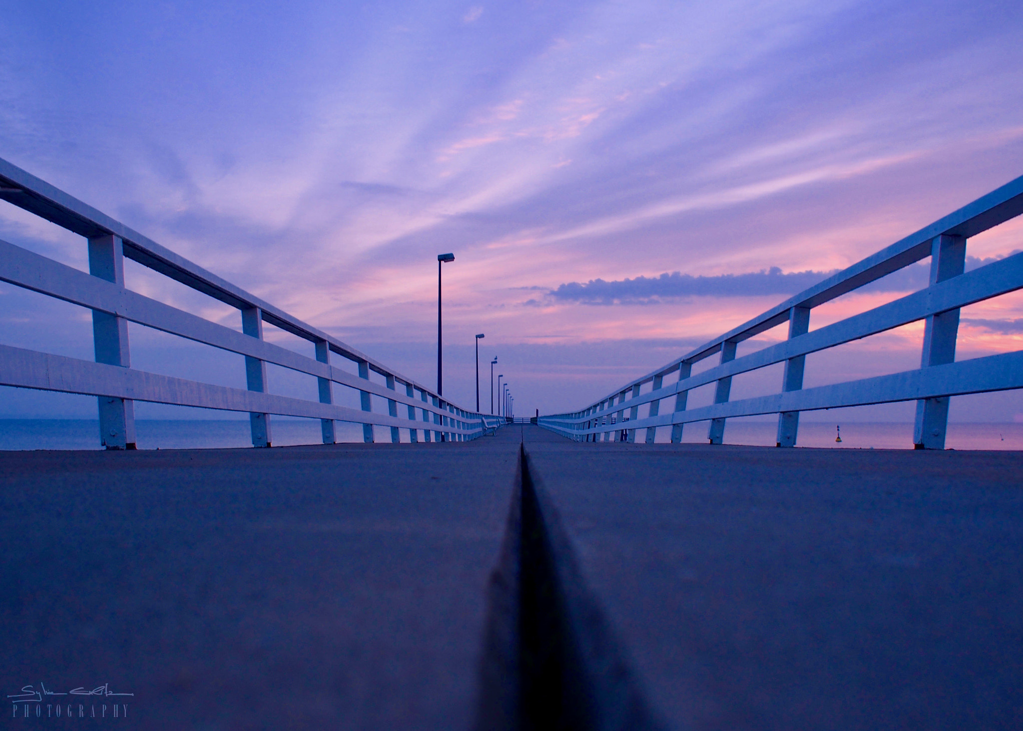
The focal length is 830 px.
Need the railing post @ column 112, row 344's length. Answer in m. 1.14 m
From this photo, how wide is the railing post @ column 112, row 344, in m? 0.17 m
